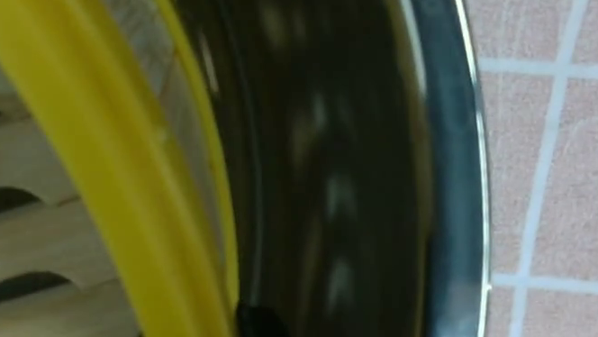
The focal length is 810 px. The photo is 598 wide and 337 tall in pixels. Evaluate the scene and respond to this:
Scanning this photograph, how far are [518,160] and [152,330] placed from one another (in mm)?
119

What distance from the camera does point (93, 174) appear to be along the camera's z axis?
2.58 inches

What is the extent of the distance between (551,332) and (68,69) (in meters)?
0.146

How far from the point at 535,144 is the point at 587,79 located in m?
0.016

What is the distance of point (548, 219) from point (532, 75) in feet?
0.100

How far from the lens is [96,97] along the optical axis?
0.064 meters

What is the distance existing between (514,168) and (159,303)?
0.389 ft

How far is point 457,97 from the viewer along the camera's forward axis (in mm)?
118

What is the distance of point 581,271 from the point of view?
0.592ft

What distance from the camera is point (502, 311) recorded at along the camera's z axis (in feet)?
0.594

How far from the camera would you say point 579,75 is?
170 millimetres

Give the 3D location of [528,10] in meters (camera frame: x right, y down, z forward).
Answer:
(0.044, -0.031, 0.166)

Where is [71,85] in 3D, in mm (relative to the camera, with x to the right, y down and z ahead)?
(-18, -7, 62)

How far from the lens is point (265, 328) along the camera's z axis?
0.103 meters

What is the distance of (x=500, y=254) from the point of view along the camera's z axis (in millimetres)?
178

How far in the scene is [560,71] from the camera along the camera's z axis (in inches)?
6.68

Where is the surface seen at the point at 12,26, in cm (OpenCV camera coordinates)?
(-2.2, -1.1, 6.0)
